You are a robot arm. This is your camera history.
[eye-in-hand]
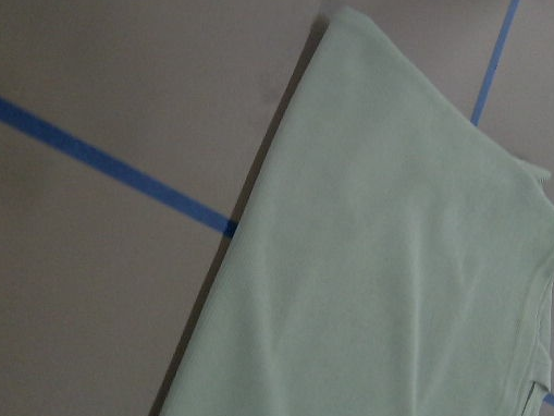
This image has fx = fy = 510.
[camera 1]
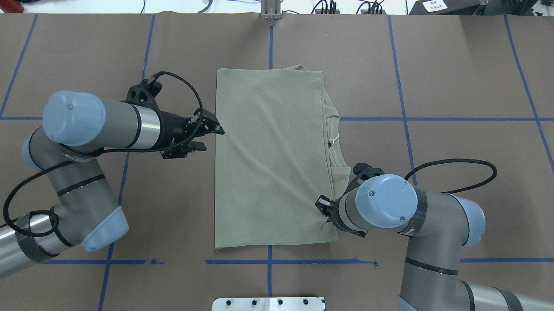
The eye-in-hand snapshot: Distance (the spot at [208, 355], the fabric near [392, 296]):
0.141 meters.
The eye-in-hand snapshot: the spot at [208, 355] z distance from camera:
0.287 meters.
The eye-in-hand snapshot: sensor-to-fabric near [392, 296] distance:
0.358 meters.
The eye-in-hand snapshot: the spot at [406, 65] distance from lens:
0.372 meters.
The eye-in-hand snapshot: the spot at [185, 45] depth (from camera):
0.283 meters.
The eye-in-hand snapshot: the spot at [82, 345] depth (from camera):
0.254 meters.
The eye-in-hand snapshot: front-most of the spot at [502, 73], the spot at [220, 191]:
The spot at [220, 191].
